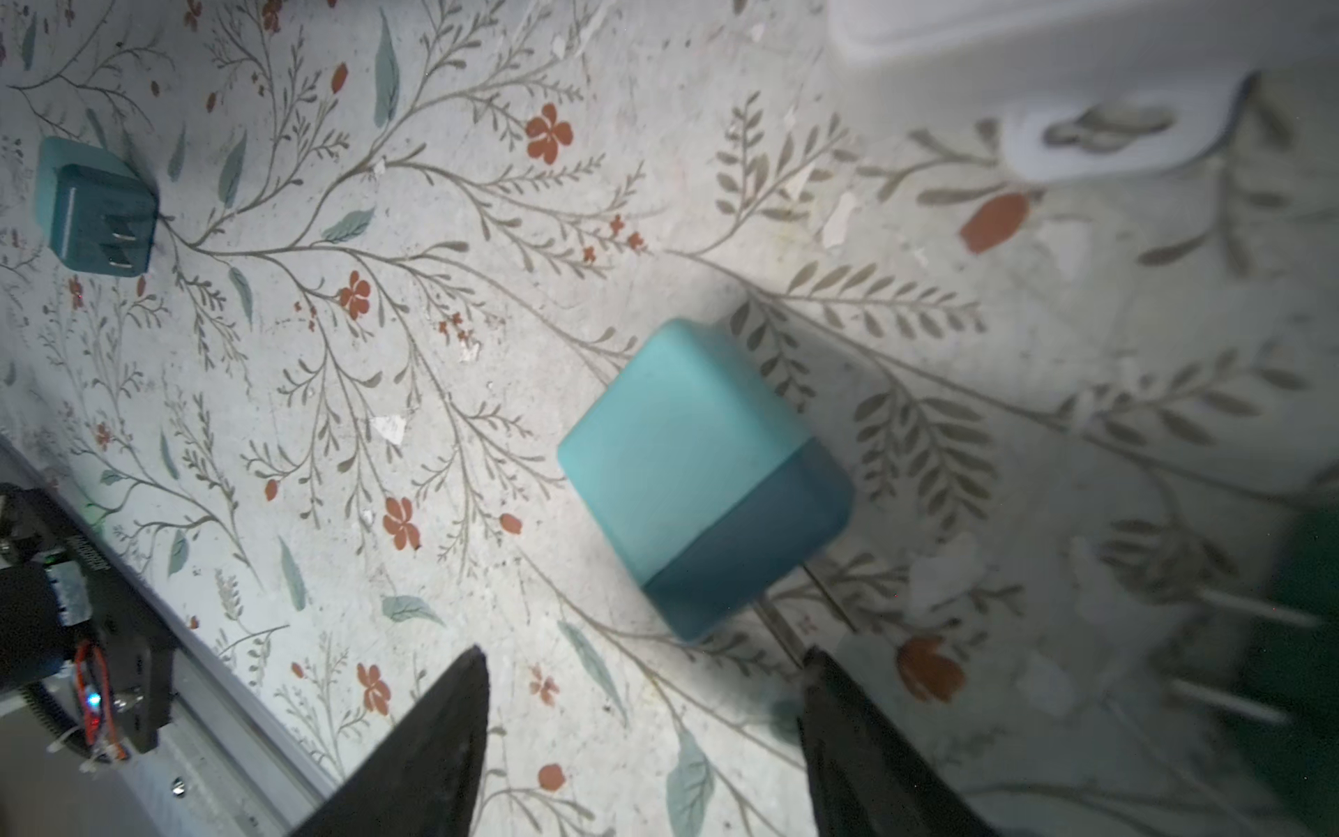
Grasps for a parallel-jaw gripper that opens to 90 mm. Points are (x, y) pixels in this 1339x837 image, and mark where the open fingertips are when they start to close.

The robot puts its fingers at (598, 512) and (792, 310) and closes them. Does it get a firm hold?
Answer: Yes

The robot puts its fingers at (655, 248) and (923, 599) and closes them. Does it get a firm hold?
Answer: Yes

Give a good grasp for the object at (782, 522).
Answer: [[603, 585], [859, 292]]

